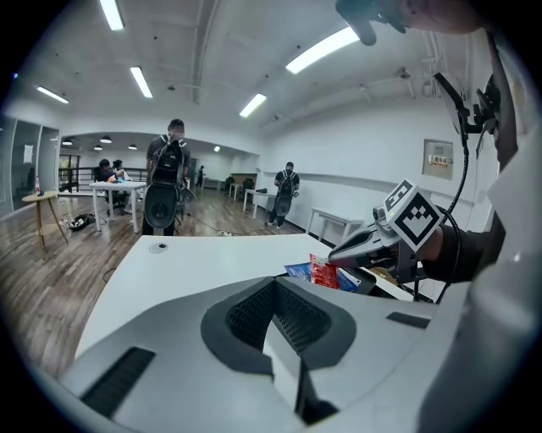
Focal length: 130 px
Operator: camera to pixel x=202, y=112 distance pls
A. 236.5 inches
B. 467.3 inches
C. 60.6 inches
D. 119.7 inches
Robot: D.
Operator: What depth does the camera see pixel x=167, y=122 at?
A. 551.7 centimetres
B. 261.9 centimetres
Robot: B.
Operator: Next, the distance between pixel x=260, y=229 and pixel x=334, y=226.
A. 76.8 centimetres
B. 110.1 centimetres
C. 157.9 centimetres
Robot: C.
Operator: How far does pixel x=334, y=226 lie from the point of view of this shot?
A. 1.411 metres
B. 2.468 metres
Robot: B.
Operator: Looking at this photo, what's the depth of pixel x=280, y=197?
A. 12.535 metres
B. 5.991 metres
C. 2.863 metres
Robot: C.
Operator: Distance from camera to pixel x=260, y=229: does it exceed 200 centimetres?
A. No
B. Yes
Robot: B.
